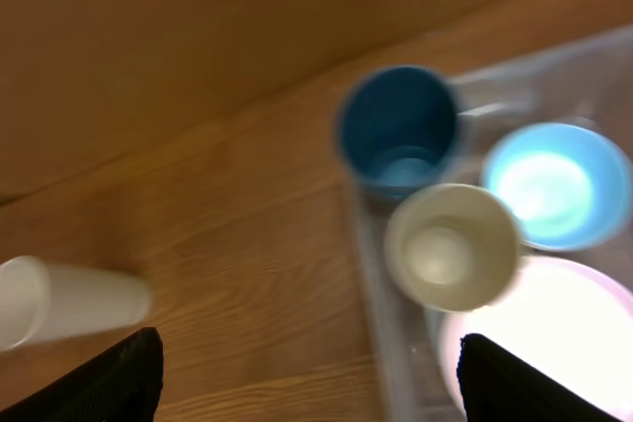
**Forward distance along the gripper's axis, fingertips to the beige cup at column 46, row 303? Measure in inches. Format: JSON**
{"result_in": 8.9}

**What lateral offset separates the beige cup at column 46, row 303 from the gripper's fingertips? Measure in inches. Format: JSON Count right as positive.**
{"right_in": -10.5}

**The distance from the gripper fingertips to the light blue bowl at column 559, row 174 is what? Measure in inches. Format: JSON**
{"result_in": 15.1}

